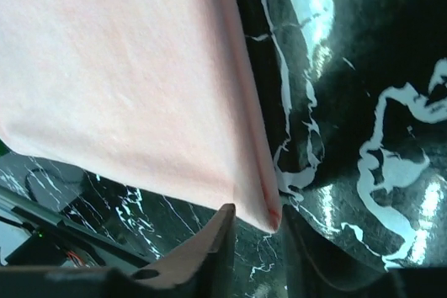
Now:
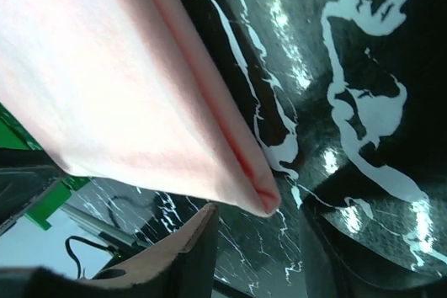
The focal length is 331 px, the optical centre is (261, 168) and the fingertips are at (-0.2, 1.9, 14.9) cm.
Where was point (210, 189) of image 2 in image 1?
[215, 202]
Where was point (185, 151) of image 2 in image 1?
[197, 163]
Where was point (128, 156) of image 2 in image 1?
[119, 154]
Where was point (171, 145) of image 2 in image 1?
[181, 154]
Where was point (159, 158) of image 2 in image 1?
[161, 163]
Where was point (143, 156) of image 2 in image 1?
[140, 157]
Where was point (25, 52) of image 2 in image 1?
[19, 30]
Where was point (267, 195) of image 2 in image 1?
[275, 214]
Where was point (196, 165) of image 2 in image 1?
[206, 178]
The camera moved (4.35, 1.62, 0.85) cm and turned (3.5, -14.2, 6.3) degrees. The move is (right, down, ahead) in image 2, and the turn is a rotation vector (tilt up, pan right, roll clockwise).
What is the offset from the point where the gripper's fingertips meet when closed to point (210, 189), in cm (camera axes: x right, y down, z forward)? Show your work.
Same point in image 1: (215, 202)
Lens distortion: small
Corrected for the turn = (215, 202) rotated by (-3.5, 14.2, -6.3) degrees = (302, 223)
Disparity in x = 302 − 210 = 92 px
Pixels from centre = 302 − 261 = 41 px
Depth = (focal length × move right − pixels from centre × move ahead) / disparity = (331 × 4.35 − 41 × 0.85) / 92 = (1439.85 − 34.85) / 92 = 1405 / 92 = 15.3 cm
Right of the camera = (x − centre x) × depth / focal length = (210 − 261) × 15.3 / 331 = -2.4 cm
Down from the camera = (y − centre y) × depth / focal length = (189 − 168) × 15.3 / 331 = 1.0 cm
From the fingertips = (right, down, depth) − fingertips = (-2.4, 1.0, 15.3) − (-0.2, 1.9, 14.9) = (-2.2, -0.9, 0.4) cm
Between the fingers? maybe
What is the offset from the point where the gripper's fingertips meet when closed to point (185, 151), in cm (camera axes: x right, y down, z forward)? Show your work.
Same point in image 1: (197, 163)
Lens distortion: small
Corrected for the turn = (197, 163) rotated by (-3.5, 14.2, -6.3) degrees = (281, 186)
Disparity in x = 281 − 185 = 96 px
Pixels from centre = 281 − 261 = 20 px
Depth = (focal length × move right − pixels from centre × move ahead) / disparity = (331 × 4.35 − 20 × 0.85) / 96 = (1439.85 − 17) / 96 = 1422.85 / 96 = 14.8 cm
Right of the camera = (x − centre x) × depth / focal length = (185 − 261) × 14.8 / 331 = -3.4 cm
Down from the camera = (y − centre y) × depth / focal length = (151 − 168) × 14.8 / 331 = -0.8 cm
From the fingertips = (right, down, depth) − fingertips = (-3.4, -0.8, 14.8) − (-0.2, 1.9, 14.9) = (-3.2, -2.7, -0.1) cm
Between the fingers? no
